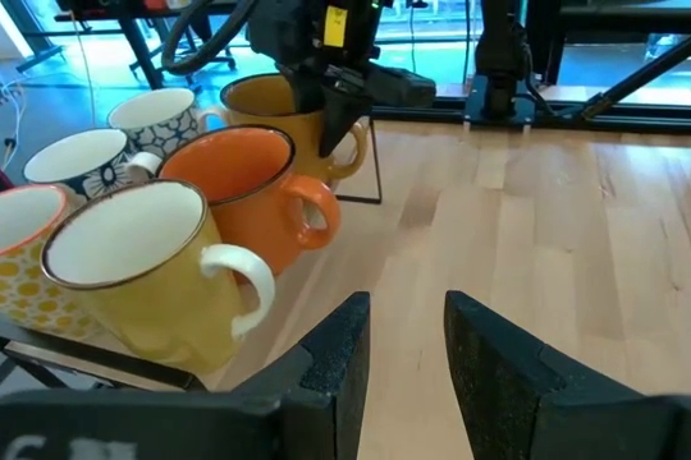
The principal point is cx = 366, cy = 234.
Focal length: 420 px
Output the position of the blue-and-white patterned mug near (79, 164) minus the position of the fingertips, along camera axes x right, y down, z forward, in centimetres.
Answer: -24.0, -7.5, 21.9
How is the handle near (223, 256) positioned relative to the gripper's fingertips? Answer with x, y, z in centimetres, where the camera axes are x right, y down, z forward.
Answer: -9.4, -0.6, 13.2
